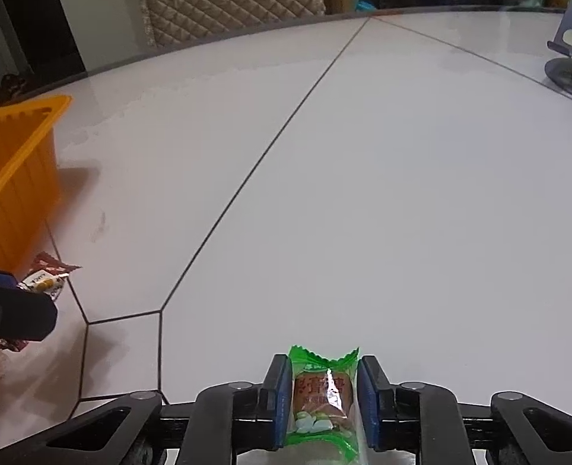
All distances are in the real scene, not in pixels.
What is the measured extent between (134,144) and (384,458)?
0.941 feet

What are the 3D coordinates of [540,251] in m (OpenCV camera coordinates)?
(0.135, 0.009, 0.209)

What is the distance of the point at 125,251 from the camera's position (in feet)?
0.835

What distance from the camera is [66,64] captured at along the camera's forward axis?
249.6cm

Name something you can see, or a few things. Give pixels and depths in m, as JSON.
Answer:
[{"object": "green-wrapped snack", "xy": [321, 398], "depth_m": 0.126}, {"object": "red packet", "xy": [47, 274], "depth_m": 0.165}]

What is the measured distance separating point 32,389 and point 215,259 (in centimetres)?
12.6

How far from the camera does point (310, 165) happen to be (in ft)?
0.919

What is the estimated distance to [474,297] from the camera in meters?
0.197

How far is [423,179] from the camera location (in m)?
0.257

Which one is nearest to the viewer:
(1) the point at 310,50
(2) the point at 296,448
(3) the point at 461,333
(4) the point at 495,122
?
(2) the point at 296,448

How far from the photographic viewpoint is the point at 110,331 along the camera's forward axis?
217 mm

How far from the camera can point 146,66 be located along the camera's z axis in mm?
438

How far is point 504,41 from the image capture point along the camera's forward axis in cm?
38.2

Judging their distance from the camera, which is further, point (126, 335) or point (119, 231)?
point (119, 231)

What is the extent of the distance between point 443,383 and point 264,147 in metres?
0.196

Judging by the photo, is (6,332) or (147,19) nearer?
(6,332)

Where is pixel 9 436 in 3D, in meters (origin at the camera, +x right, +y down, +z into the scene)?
(-0.148, 0.102, 0.181)

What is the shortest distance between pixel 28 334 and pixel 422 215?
0.201 m
